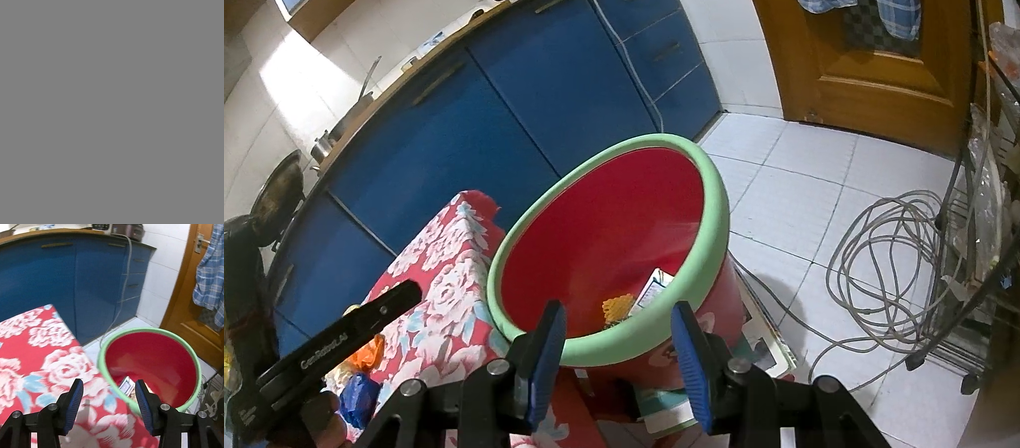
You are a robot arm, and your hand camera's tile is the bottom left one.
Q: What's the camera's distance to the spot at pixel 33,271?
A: approx. 414 millimeters
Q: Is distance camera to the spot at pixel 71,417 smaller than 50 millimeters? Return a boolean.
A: false
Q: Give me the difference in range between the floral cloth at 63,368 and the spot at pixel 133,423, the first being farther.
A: approx. 56 millimeters
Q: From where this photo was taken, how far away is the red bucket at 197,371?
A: approx. 252 millimeters
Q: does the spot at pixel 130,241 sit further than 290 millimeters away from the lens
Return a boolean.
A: true
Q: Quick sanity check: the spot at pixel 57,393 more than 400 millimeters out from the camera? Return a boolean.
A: false
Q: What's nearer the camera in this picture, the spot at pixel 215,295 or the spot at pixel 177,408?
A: the spot at pixel 177,408
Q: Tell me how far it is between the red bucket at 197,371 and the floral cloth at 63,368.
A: approx. 292 millimeters
